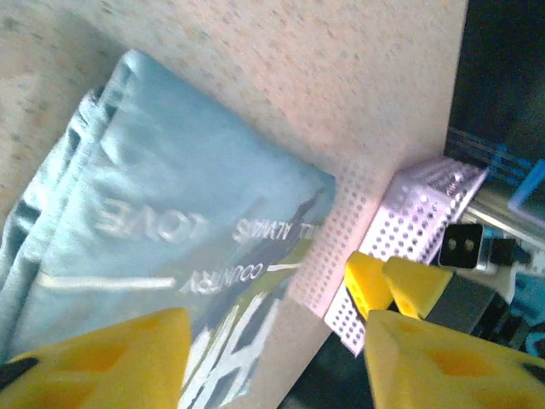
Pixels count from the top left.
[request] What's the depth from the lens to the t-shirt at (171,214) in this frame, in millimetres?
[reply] About 135 mm from the camera.
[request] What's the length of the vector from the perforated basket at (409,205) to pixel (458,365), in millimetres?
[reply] Estimated: 414 mm.
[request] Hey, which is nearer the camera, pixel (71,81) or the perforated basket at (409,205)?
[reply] The nearer one is pixel (71,81).
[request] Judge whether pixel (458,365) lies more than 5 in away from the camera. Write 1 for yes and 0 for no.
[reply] 0
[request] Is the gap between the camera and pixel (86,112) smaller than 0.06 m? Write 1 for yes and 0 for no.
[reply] 0
